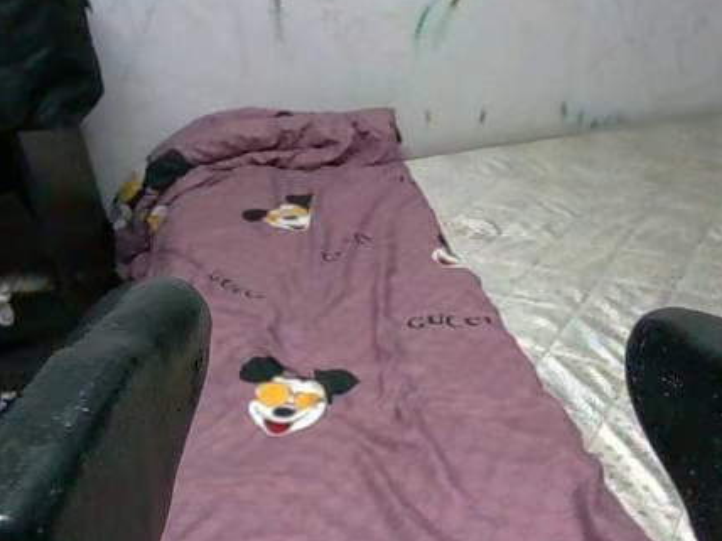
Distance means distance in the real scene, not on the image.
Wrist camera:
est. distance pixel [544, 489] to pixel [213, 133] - 90.1 cm
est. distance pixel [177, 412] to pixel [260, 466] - 54.6 cm
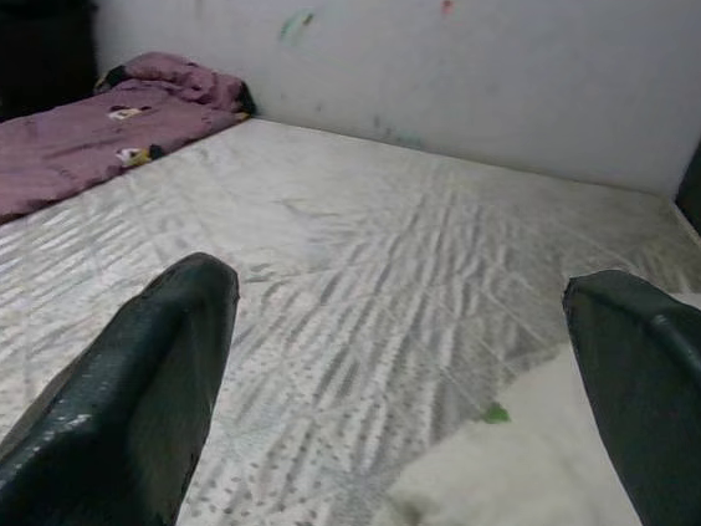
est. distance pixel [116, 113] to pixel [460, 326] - 110.4 cm
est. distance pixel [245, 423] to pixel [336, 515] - 14.1 cm
